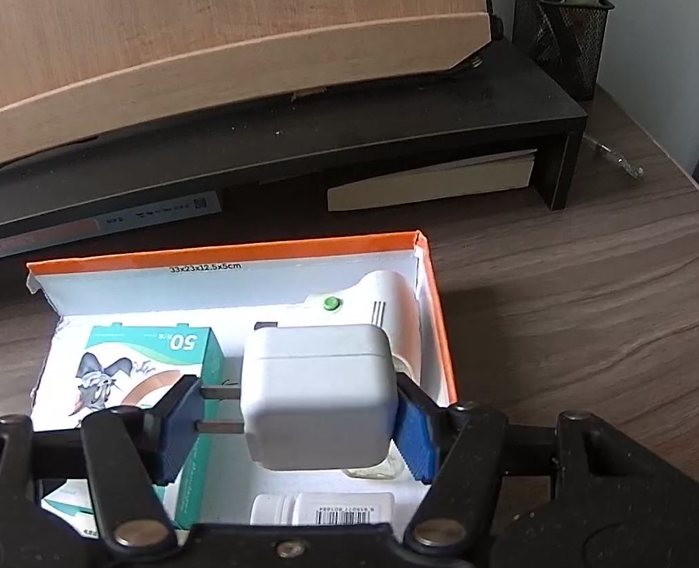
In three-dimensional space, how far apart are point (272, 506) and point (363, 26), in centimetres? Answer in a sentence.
Point (272, 506) and point (363, 26) are 25.7 centimetres apart.
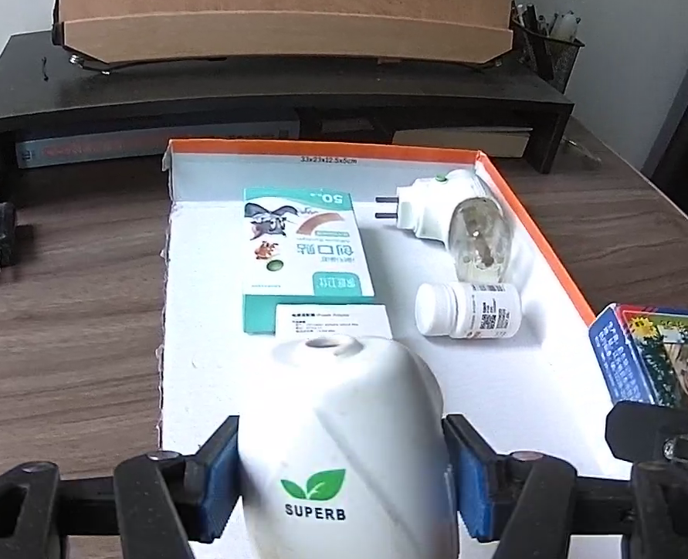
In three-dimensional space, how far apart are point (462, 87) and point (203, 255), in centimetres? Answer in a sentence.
Point (462, 87) and point (203, 255) are 25.2 centimetres apart.
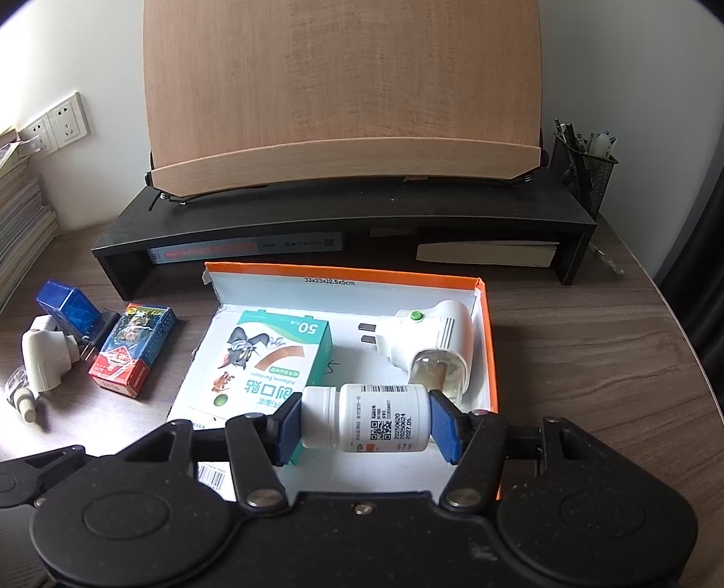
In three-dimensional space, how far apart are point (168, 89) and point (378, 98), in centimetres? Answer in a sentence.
Point (168, 89) and point (378, 98) are 20.7 centimetres apart.
